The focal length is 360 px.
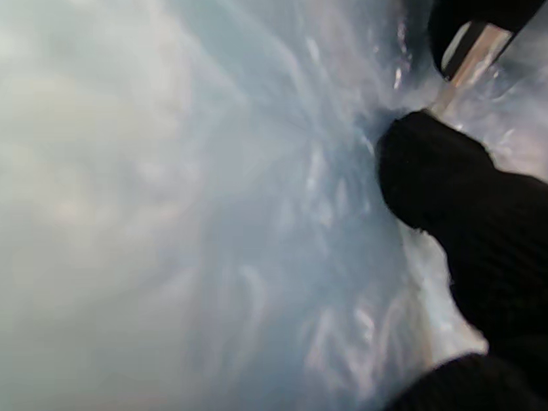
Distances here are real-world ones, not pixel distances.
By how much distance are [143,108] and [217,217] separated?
28 mm

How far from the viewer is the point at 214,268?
0.268 feet

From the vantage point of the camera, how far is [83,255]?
70 mm

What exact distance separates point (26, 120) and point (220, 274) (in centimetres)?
4.6

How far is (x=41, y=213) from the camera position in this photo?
69mm

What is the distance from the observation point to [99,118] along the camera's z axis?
0.076 meters

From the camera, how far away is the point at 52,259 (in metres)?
0.067

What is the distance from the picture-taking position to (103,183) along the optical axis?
2.93 inches

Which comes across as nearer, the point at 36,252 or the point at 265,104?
the point at 36,252

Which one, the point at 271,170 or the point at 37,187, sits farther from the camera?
the point at 271,170

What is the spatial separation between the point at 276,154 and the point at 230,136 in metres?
0.013

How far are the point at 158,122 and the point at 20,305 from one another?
0.135 ft

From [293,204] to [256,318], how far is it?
30 mm

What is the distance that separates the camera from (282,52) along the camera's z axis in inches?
3.77

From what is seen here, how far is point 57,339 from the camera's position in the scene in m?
0.064

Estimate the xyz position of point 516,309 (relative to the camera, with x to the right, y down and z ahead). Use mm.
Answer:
(41, 18, 55)

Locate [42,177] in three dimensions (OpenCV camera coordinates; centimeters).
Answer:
(-4.1, -0.5, 7.0)

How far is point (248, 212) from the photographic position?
0.089m

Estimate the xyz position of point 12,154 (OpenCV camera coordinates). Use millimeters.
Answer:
(-45, -9, 69)

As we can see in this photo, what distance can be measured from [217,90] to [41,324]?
2.27 inches

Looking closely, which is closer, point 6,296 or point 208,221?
point 6,296
